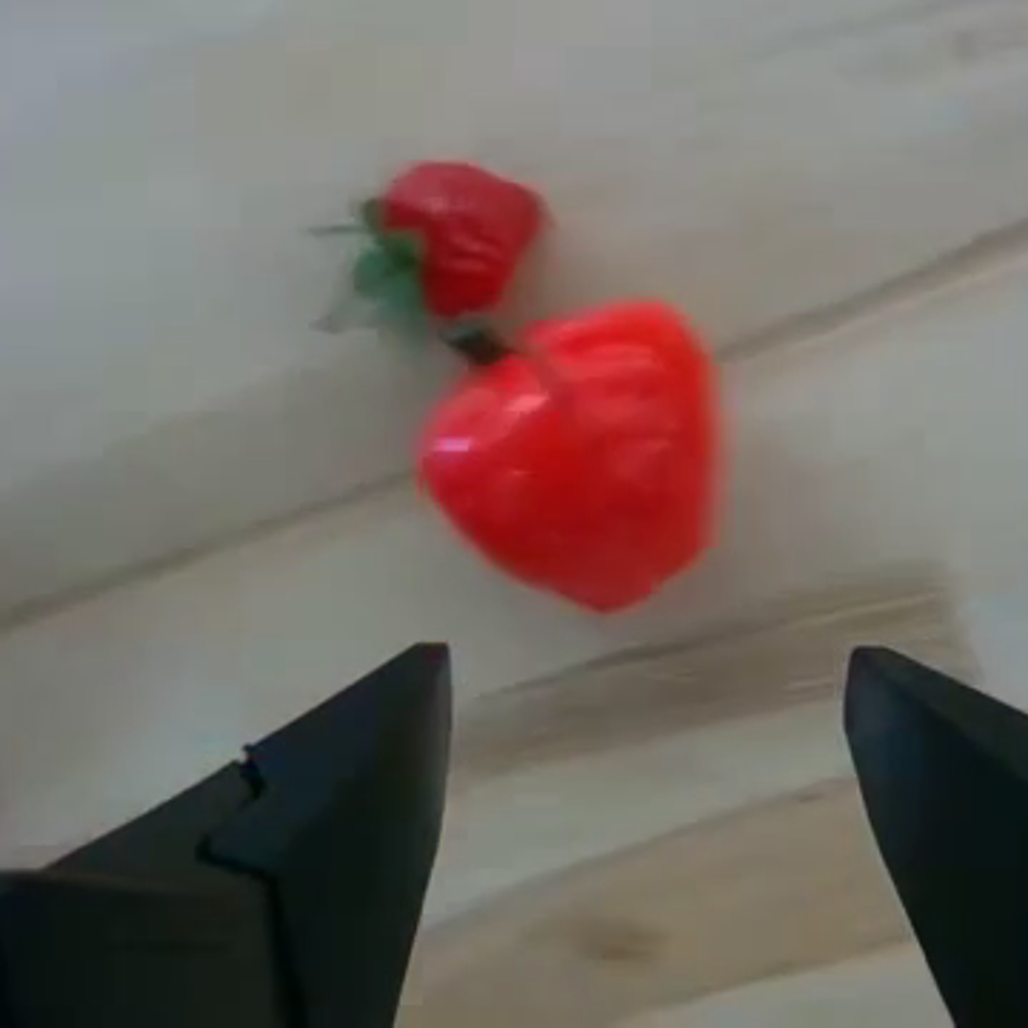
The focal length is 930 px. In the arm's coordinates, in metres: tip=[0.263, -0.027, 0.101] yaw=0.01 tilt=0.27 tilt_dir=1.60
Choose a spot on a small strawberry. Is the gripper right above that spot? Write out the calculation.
Small strawberry: pixel (455, 229)
Where the gripper would land: (624, 597)
Gap right in the image ≈ -0.032 m
Gap up in the image ≈ 0.071 m
Image right, in the arm's axes = (cos(yaw), sin(yaw)) = (cos(0.01), sin(0.01)) = (1.000, 0.010)
Image up, in the arm's axes = (-sin(yaw), cos(yaw)) = (-0.010, 1.000)
Move = gap right × image right + gap up × image up = -0.032 × (1.000, 0.010) + 0.071 × (-0.010, 1.000) = (-0.033, 0.071) m
Target = tip + move = (0.263, -0.027) + (-0.033, 0.071) = (0.230, 0.044) m
Length of the move = √((-0.033)² + 0.071²) = 0.078 m
Lined up (within 0.02 m)? 0.078 ≥ 0.02, so no
